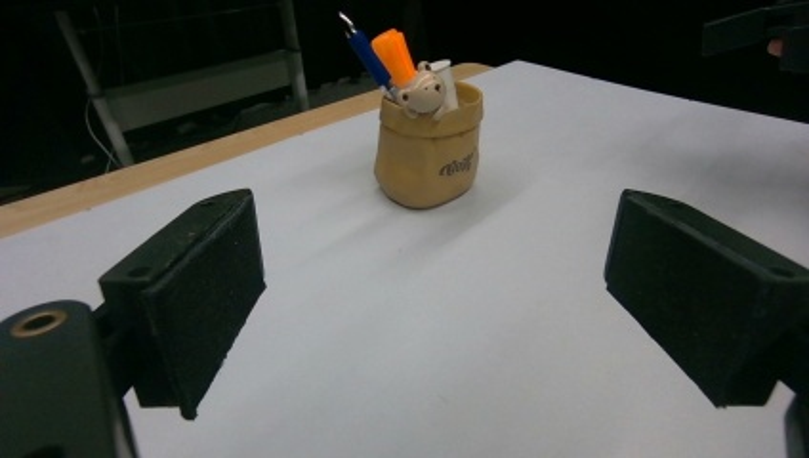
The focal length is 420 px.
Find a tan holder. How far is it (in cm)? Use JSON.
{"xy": [426, 166], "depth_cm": 30.3}
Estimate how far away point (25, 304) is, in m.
0.248
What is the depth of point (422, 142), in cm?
29.3
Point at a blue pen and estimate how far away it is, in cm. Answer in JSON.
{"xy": [357, 41], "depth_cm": 28.2}
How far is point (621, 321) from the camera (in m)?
0.235
